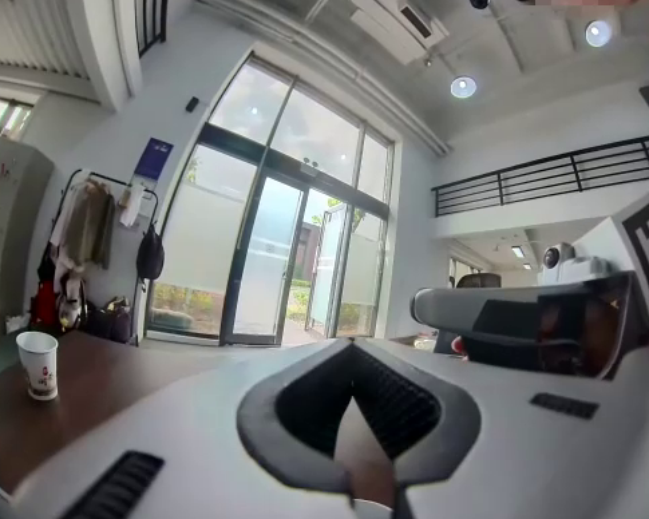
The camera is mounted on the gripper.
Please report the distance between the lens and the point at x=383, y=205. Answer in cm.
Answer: 377.6
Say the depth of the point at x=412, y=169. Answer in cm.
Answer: 395.9
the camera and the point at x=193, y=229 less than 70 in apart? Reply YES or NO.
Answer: NO
